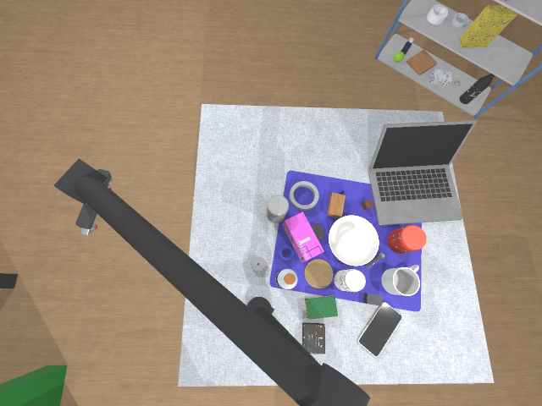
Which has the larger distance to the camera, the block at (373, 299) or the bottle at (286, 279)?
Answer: That's the block.
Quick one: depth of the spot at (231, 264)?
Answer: Approximately 35.8 inches.
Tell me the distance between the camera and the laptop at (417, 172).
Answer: Depth: 40.0 inches.
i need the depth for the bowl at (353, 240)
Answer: 37.2 inches.
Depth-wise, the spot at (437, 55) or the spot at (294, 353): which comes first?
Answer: The spot at (294, 353) sits closer.
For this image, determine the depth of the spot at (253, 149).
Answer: It's 40.4 inches away.
